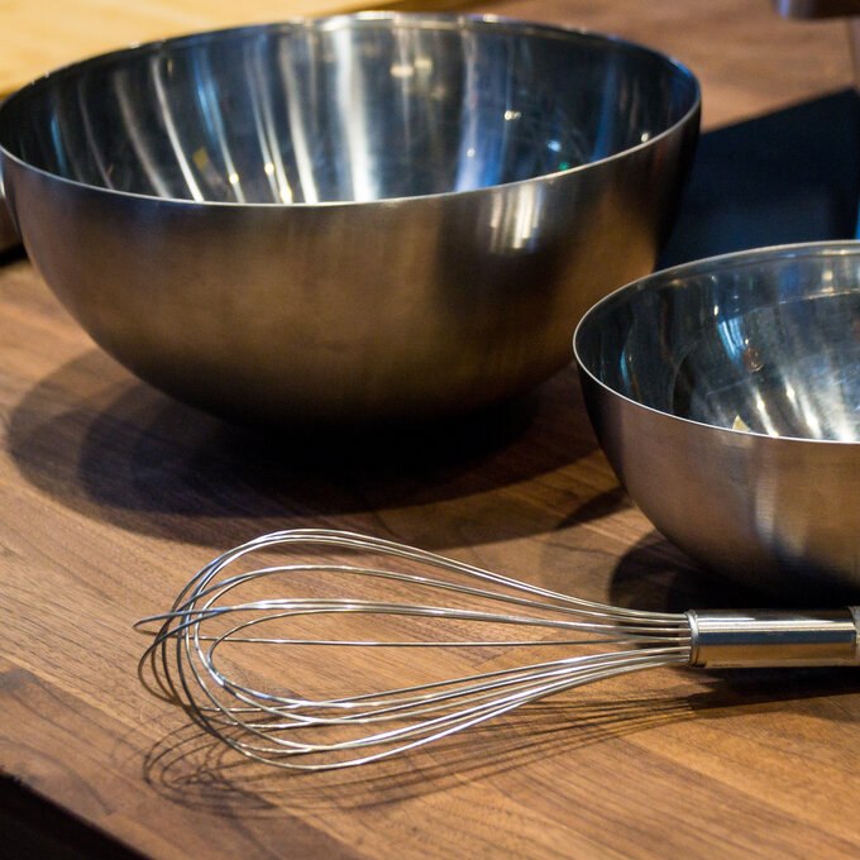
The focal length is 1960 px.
[request] What's the actual width across the whisk wire?
(A) 0.23 m
(B) 0.12 m
(C) 0.06 m
[reply] (C)
[request] How far back from the lens is the whisk wire?
(A) 0.31 m
(B) 0.58 m
[reply] (B)
